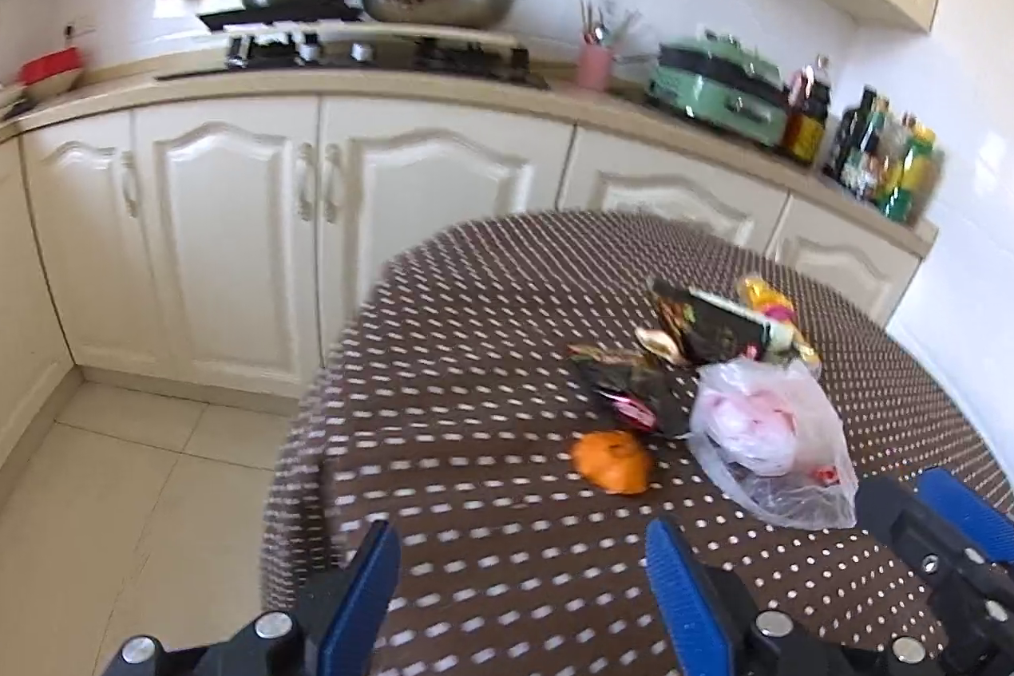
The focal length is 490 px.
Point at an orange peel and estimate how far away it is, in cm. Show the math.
Pixel: (613, 462)
Endpoints: (572, 463), (653, 463)
Span in the image = 653 − 572 = 81 px
Actual span ≈ 3.7 cm
Depth = focal length × actual span / span in the image = 490 × 3.7 / 81 = 22.4 cm
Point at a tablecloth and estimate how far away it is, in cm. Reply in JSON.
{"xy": [517, 588], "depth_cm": 16.3}
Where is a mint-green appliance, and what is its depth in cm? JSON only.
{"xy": [725, 85], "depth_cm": 72.0}
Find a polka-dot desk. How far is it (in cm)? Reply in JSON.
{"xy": [517, 636], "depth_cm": 15.0}
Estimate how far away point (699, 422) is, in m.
0.22
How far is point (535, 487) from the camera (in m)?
0.20
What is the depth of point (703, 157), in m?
0.71
